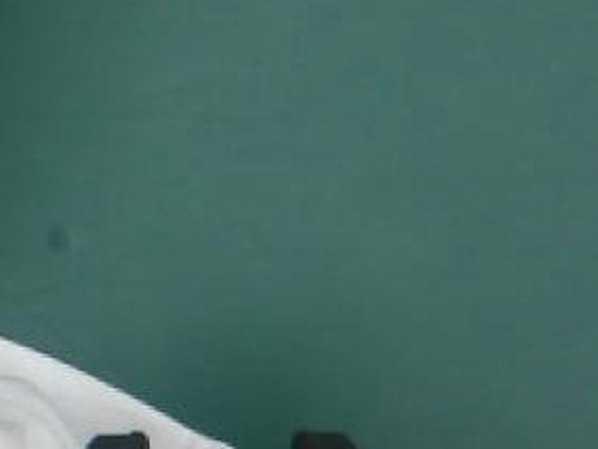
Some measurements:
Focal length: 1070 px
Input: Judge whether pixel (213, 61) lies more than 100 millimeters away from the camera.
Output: yes
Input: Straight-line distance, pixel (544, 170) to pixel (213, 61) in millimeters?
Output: 68 millimeters
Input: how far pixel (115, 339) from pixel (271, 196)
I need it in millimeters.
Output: 41 millimeters
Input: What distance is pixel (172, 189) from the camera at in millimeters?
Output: 207 millimeters
